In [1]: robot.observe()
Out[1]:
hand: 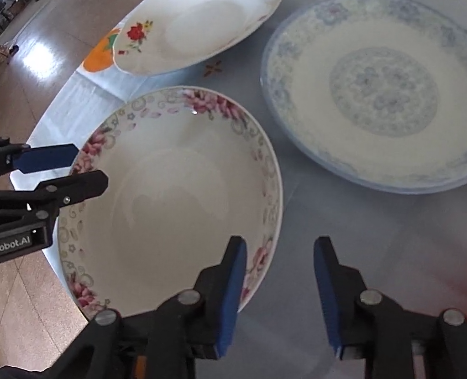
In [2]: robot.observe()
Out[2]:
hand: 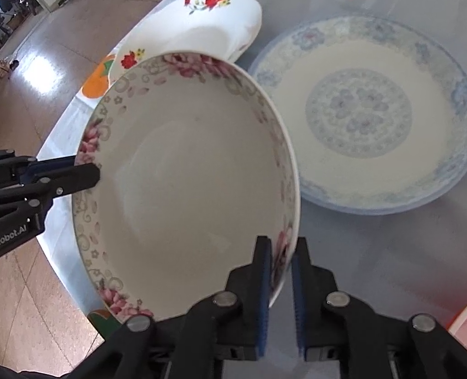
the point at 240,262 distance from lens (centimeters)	14.6
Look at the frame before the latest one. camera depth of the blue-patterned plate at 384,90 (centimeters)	16.8
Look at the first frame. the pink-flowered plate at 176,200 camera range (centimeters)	19.2
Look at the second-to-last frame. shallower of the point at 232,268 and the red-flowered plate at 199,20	point at 232,268
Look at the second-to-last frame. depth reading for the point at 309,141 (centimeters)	15.5
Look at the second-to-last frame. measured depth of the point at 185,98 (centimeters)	19.0
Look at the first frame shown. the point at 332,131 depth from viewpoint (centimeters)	16.9
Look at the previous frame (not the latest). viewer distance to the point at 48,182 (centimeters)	14.4
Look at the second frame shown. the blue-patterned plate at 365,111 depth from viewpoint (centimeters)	18.9
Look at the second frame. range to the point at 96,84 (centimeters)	33.3
